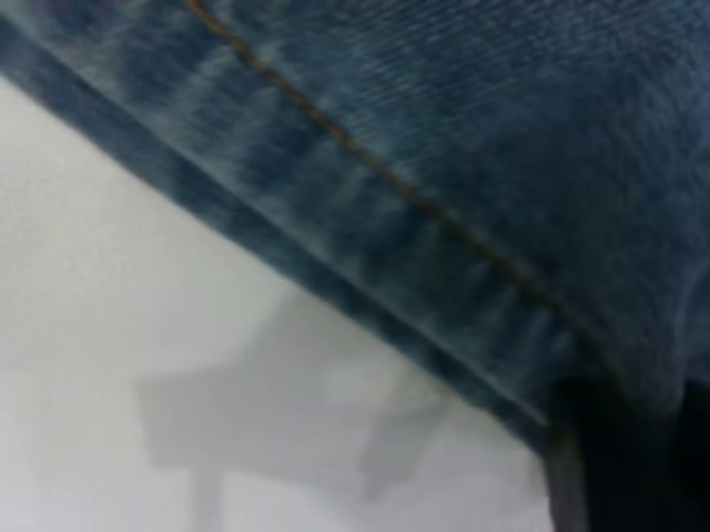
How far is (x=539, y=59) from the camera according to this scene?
0.108m

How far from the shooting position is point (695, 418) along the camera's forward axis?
0.109 m

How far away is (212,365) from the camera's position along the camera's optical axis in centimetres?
12.0

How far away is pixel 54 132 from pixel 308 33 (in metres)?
0.042

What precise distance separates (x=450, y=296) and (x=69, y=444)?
75 mm

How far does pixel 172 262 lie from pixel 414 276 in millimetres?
41

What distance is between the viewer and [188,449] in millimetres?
126

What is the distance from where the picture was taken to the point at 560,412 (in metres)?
0.119

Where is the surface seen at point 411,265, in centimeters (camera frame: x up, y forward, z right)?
(0.1, 11.8, 0.8)

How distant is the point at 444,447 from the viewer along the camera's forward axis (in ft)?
0.418

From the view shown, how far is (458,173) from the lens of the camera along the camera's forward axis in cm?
11.5

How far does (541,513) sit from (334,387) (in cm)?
4.9

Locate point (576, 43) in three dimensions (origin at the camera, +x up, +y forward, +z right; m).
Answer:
(0.036, 0.107, 0.033)

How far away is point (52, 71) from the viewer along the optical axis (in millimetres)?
105

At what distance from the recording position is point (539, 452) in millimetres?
125

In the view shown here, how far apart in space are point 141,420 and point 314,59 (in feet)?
0.232

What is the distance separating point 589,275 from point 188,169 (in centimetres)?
7.1

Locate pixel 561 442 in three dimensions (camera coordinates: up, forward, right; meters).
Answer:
(-0.029, 0.116, 0.034)
